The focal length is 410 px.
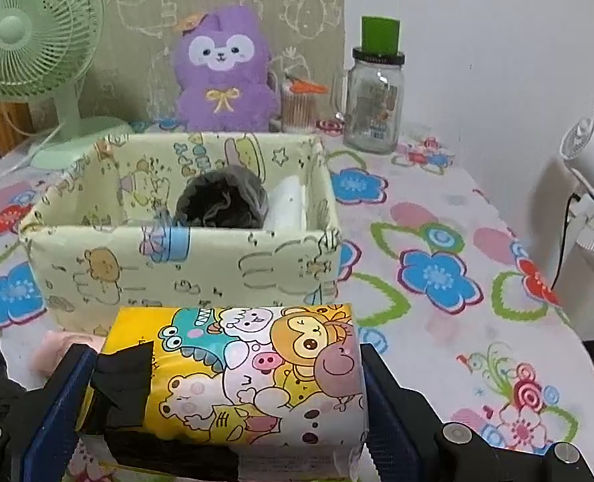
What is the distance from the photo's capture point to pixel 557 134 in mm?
698

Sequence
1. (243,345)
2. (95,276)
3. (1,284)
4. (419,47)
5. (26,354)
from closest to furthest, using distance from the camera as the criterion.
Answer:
(243,345) → (95,276) → (26,354) → (1,284) → (419,47)

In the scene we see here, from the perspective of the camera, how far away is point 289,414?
0.294 feet

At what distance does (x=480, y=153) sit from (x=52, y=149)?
0.73 m

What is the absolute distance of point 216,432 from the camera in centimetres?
8.6

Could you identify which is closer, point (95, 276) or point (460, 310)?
point (95, 276)

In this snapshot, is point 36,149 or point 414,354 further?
point 36,149

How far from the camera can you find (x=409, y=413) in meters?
0.08

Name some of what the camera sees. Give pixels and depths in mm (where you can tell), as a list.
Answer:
- cartoon tissue pack (245,374): 100 mm
- white roll (288,204): 307 mm
- green fan (25,34): 348 mm
- purple plush (222,71): 511 mm
- glass jar (375,101)
- open fabric box (185,268): 223 mm

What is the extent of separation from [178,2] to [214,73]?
167 millimetres

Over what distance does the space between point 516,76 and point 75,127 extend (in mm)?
752

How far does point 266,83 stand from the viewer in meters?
0.55

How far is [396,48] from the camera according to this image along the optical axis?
490 mm

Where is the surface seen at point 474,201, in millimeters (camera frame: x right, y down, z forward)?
(220, -48, 473)

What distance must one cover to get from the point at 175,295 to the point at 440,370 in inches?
7.37

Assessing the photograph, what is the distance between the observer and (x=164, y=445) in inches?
3.37

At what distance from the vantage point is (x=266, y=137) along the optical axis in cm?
33.8

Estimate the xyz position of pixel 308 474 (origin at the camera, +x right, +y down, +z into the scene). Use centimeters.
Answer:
(0.5, 5.8, 9.1)
